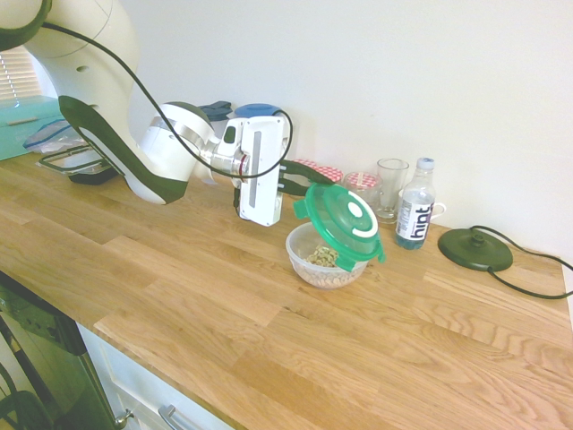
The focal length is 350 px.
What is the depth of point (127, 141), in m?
0.474
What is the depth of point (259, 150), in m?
0.626
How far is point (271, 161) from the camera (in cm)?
62.1
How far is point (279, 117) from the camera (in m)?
0.602
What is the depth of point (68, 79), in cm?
39.2
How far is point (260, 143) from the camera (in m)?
0.622
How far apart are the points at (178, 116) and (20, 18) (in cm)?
34.3
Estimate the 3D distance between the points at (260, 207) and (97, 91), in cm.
33.1
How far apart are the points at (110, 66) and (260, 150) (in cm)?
28.0
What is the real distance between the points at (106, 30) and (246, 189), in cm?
34.6
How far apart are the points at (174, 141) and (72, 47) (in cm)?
22.5
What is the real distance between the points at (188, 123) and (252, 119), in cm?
10.7
